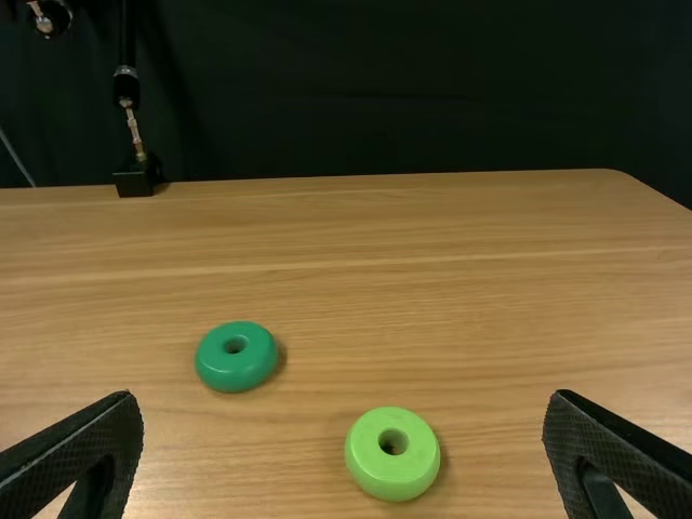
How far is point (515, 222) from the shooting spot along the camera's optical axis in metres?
0.493

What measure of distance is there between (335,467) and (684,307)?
1.090 feet

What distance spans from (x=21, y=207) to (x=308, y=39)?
0.453m

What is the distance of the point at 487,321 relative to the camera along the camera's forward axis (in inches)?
13.66

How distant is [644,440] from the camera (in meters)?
0.067

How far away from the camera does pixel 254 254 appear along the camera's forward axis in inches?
17.27

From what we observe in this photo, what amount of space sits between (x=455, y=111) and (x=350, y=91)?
166 millimetres

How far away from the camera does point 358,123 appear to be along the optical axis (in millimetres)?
662

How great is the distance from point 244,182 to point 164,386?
0.366 metres

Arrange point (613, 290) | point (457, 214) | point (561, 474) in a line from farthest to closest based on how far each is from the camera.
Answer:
point (457, 214) → point (613, 290) → point (561, 474)

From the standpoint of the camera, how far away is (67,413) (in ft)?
0.908

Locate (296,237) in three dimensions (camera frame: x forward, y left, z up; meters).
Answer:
(0.466, 0.047, 0.027)

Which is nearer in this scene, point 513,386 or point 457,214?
point 513,386

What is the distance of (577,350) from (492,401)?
92mm

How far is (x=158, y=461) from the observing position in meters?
0.247

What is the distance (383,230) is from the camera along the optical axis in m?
0.479

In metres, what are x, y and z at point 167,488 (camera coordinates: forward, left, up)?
(0.234, 0.097, -0.128)

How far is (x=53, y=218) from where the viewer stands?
51.4 centimetres

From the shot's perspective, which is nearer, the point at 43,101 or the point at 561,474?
the point at 561,474

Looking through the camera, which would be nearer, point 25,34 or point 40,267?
point 40,267

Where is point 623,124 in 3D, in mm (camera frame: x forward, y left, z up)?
(659, -451, 217)

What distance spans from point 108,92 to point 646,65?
80.4cm

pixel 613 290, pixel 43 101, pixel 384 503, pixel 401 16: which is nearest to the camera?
pixel 384 503
